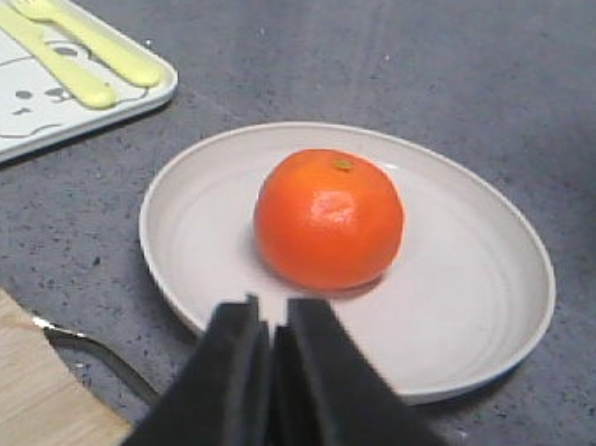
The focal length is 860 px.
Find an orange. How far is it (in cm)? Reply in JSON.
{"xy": [329, 216], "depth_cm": 39.1}
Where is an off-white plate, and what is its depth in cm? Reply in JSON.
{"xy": [463, 304], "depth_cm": 42.3}
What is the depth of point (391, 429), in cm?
8.4
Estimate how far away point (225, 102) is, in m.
0.560
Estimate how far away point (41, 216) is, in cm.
43.9
